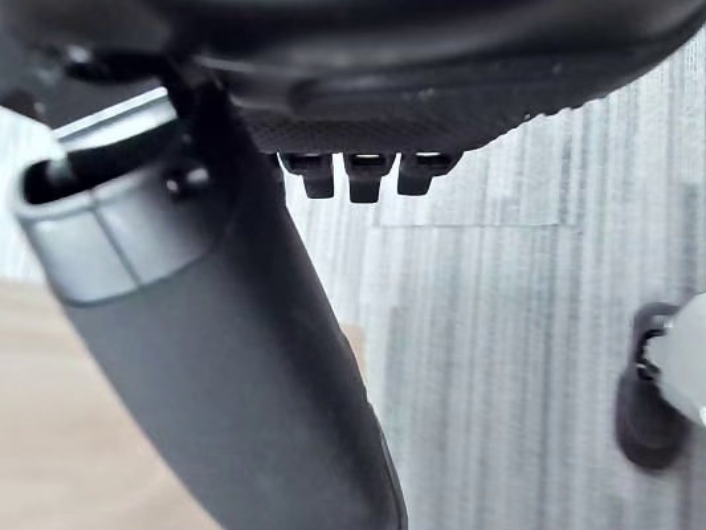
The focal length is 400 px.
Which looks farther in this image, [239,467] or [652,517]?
[652,517]

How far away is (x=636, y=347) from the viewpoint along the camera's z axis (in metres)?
0.516

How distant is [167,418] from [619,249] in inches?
24.05

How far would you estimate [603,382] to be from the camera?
52.5cm

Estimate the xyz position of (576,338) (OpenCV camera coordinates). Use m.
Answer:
(0.294, 0.096, 0.545)

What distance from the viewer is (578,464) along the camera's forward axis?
0.523 metres

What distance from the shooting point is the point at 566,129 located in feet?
1.950

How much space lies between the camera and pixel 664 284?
1.687ft

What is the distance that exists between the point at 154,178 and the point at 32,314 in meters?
0.252

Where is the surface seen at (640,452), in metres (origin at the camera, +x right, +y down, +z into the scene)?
(0.338, 0.221, 0.492)

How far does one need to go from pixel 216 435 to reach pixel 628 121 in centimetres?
67.7

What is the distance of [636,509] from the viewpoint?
48.9 cm

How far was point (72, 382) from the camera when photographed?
24.3cm

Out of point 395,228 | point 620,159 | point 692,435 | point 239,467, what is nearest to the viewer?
point 239,467

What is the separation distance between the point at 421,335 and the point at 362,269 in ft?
0.507

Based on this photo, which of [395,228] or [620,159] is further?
[395,228]

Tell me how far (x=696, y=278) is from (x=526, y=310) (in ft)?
0.631

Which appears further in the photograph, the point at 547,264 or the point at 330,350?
the point at 547,264

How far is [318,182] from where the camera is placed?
13.4cm

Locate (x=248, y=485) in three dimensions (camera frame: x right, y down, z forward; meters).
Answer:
(-0.017, 0.035, 0.065)

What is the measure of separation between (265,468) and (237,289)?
0.031 metres

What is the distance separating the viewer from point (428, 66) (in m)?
0.051

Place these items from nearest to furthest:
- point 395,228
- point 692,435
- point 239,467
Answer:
point 239,467 → point 692,435 → point 395,228
